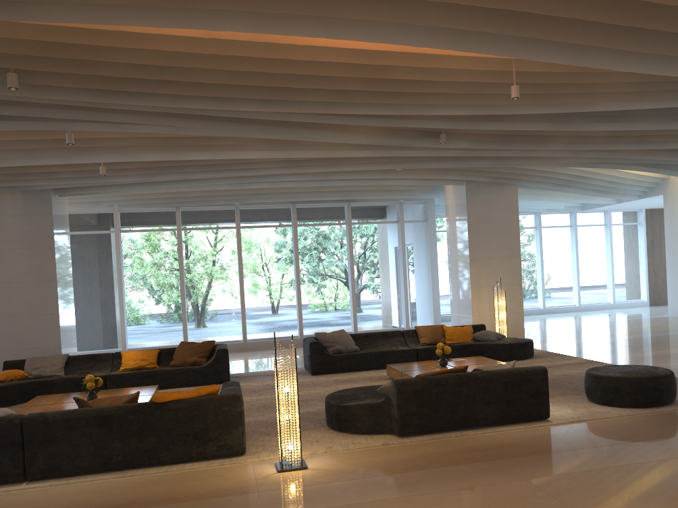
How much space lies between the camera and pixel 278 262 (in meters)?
14.9

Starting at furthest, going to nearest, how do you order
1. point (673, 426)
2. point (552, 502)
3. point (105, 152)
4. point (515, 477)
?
point (105, 152) → point (673, 426) → point (515, 477) → point (552, 502)

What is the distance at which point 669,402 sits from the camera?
6418 millimetres

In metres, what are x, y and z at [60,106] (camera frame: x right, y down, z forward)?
(-2.96, -1.56, 6.56)

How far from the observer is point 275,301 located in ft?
48.8

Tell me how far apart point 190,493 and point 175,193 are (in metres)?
9.99

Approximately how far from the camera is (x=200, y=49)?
5851 mm

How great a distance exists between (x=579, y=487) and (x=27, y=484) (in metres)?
4.50

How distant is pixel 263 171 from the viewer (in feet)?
34.3

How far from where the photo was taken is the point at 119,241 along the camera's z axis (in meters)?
14.0

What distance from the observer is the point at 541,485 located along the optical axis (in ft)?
14.2

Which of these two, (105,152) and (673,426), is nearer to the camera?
(673,426)

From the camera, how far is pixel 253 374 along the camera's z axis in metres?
10.5

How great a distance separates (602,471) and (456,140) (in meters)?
5.65

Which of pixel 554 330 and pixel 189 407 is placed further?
pixel 554 330

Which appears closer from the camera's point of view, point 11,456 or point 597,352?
point 11,456

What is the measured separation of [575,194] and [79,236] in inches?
533

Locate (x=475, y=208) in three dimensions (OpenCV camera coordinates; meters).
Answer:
(3.01, -1.01, 13.18)

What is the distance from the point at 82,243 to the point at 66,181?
12.9ft

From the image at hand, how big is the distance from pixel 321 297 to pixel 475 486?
10816mm

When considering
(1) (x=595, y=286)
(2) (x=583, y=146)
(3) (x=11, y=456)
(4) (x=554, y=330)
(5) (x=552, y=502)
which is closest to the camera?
(5) (x=552, y=502)

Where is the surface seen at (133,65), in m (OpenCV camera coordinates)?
(-1.98, -1.81, 5.95)

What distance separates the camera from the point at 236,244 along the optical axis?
14.8m
